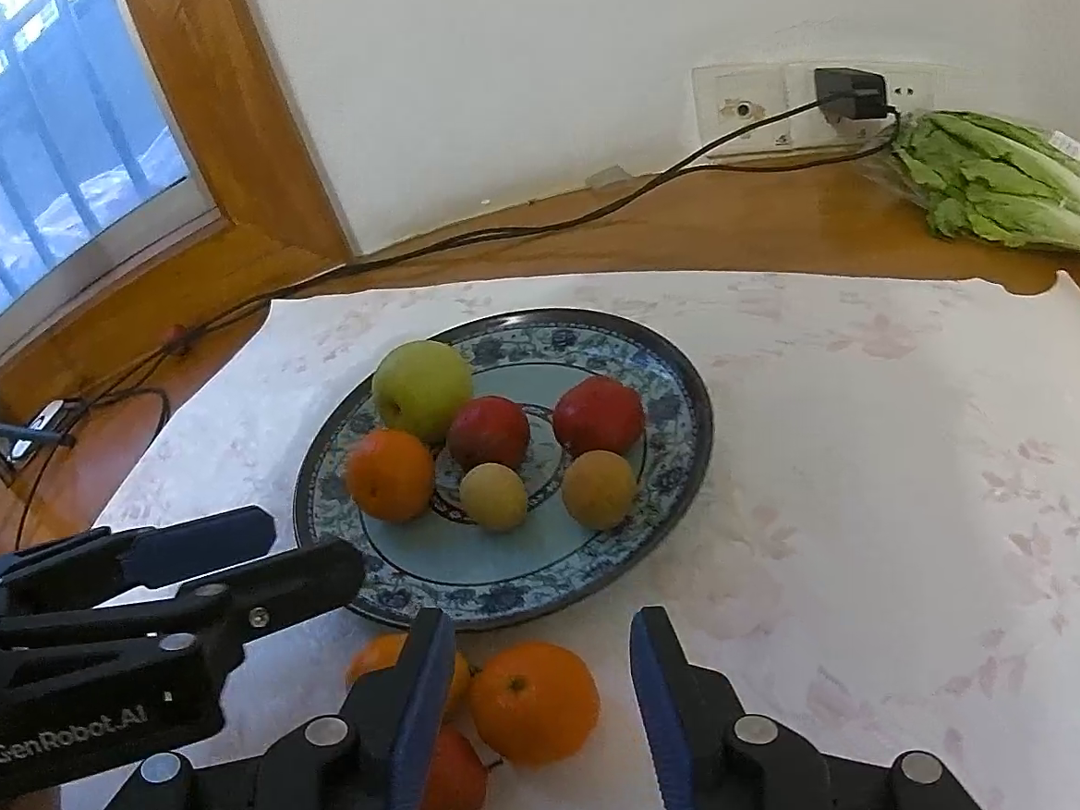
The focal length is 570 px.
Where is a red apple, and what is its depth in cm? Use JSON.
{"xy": [598, 412], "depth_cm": 20.5}
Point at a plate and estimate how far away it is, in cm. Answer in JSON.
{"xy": [439, 558], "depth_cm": 20.8}
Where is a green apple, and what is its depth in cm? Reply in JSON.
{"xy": [423, 384], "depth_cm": 22.9}
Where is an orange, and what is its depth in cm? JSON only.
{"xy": [536, 701], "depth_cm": 14.0}
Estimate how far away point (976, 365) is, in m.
0.211
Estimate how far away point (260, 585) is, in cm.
12.5
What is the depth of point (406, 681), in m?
0.092
